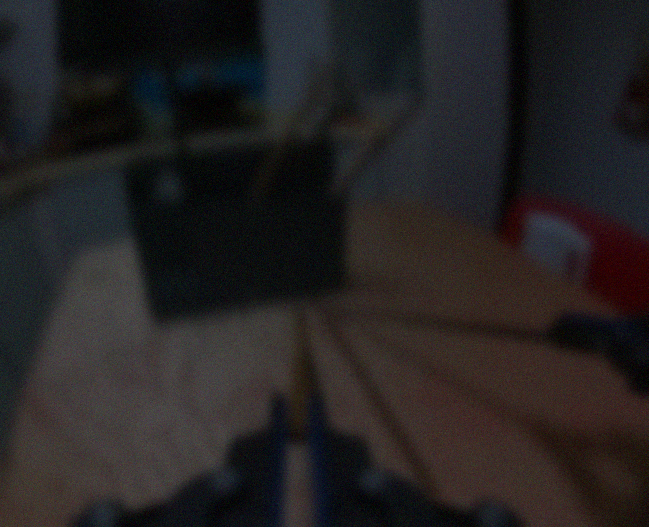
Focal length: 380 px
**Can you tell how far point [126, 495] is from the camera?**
Roughly 7.2 inches.

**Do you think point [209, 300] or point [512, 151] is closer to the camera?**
Point [209, 300].

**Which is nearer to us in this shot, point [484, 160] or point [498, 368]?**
Point [498, 368].

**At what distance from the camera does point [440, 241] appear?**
Roughly 22.5 inches.

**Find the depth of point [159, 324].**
Roughly 14.3 inches.

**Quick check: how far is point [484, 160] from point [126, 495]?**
Roughly 48.7 inches.

